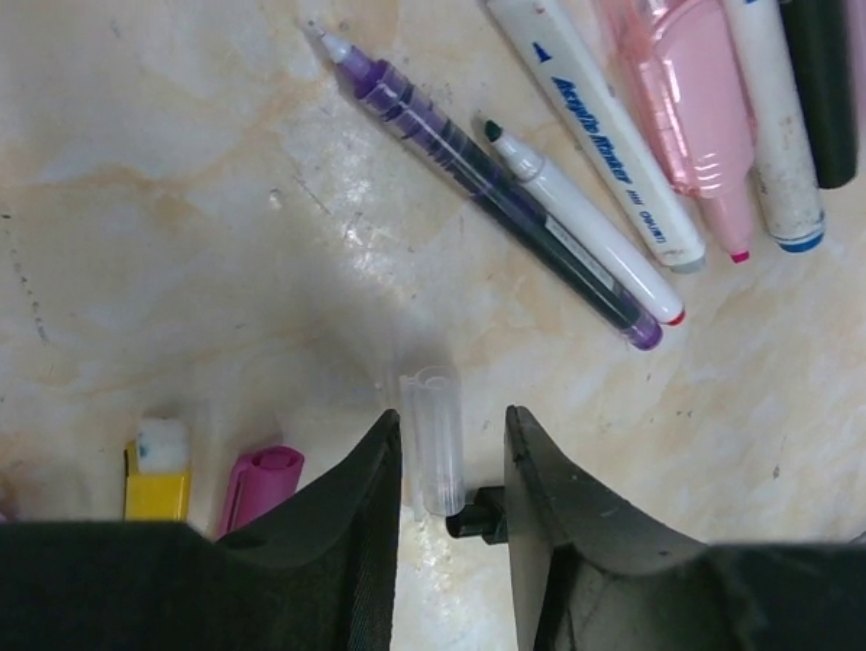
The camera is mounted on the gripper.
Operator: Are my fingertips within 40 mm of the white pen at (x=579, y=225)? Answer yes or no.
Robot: No.
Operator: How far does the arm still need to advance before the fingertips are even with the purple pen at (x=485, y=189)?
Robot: 31 mm.
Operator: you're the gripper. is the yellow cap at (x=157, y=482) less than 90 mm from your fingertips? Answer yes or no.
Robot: Yes.
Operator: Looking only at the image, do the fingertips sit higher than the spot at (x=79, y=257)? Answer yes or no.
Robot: No.
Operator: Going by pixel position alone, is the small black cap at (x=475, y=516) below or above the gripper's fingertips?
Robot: Below.
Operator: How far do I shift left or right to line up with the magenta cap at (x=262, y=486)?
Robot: Left by 43 mm.
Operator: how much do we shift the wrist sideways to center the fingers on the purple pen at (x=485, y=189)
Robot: Right by 6 mm.
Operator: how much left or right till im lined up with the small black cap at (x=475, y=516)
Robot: Right by 5 mm.
